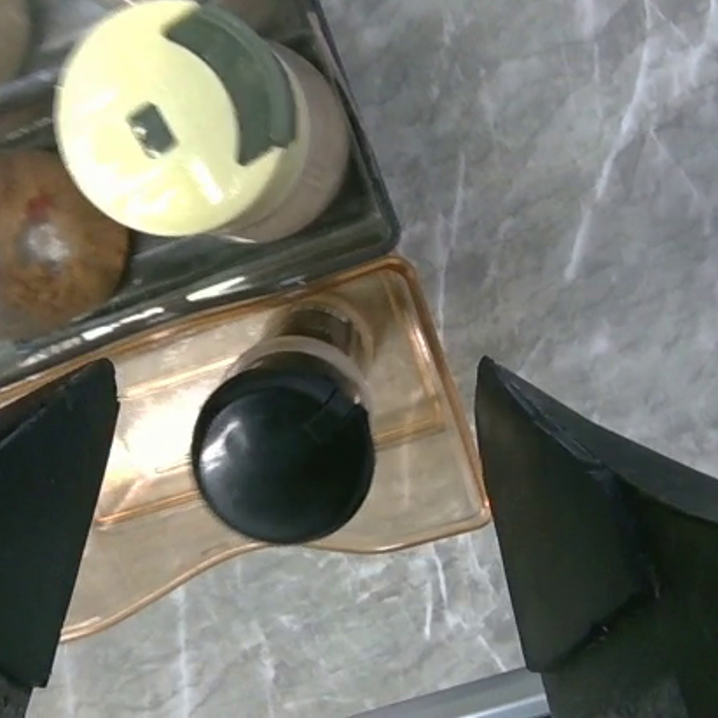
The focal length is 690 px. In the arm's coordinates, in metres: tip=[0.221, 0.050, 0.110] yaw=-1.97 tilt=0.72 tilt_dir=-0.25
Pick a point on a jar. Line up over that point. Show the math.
Jar: at (194, 128)
Spot straight below the gripper: (291, 380)
Error right in the picture ≈ -0.018 m
Error up in the picture ≈ 0.053 m
Picture right, in the arm's axes = (cos(yaw), sin(yaw)) = (cos(-1.97), sin(-1.97)) = (-0.389, -0.921)
Picture up, in the arm's axes = (-sin(yaw), cos(yaw)) = (0.921, -0.389)
Move = error right × picture right + error up × picture up = -0.018 × (-0.389, -0.921) + 0.053 × (0.921, -0.389) = (0.056, -0.004) m
New position = tip + move = (0.221, 0.050) + (0.056, -0.004) = (0.277, 0.046) m
Distance to move = √(0.056² + (-0.004)²) = 0.056 m
Lined up to begin with (within 0.02 m)? 0.056 ≥ 0.02, so no
